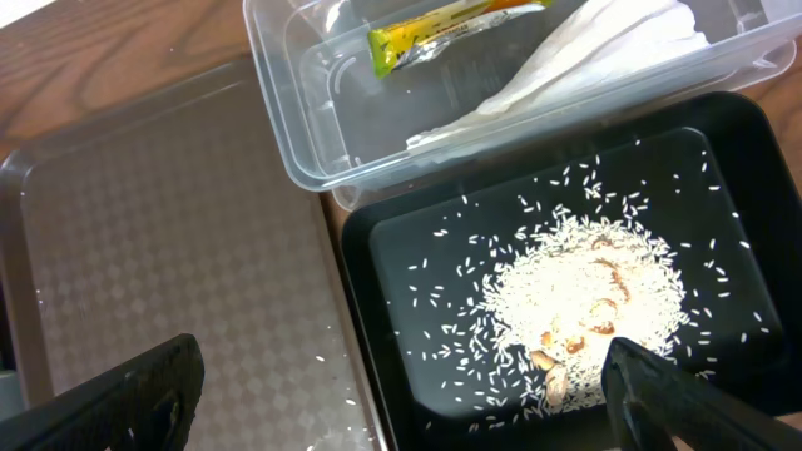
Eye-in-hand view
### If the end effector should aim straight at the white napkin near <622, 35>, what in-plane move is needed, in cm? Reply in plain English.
You'd go 15.1 centimetres to the right and 7.4 centimetres up.

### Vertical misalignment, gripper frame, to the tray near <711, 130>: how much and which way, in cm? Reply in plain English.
Offset is 1.6 centimetres up.

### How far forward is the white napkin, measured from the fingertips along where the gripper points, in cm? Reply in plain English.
23.1 centimetres along the approach axis.

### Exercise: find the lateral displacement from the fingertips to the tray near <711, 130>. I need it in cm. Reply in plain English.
Estimate: 20.9 centimetres to the right.

